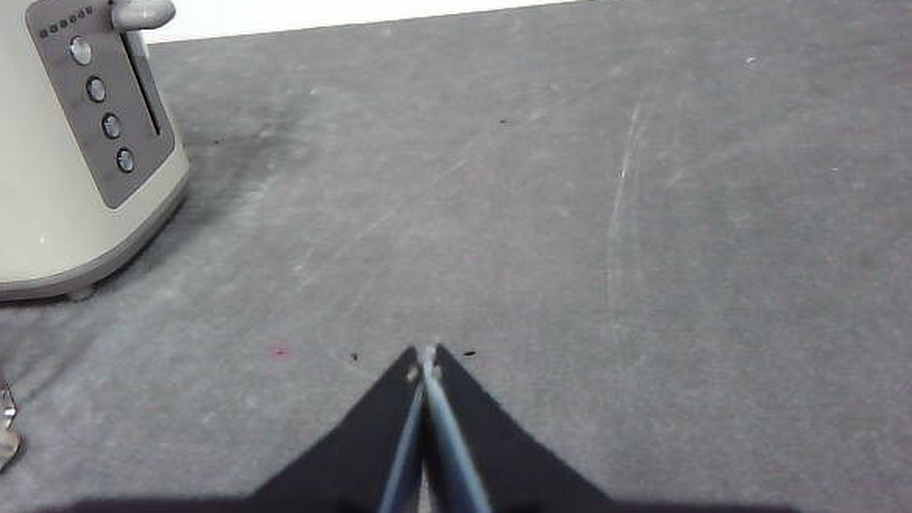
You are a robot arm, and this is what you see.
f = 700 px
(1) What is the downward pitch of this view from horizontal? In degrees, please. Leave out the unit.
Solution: 35
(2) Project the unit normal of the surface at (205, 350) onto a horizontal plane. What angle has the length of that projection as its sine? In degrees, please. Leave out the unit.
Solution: 0
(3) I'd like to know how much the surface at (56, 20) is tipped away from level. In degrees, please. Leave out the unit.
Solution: 90
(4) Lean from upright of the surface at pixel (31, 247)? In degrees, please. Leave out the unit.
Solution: 1
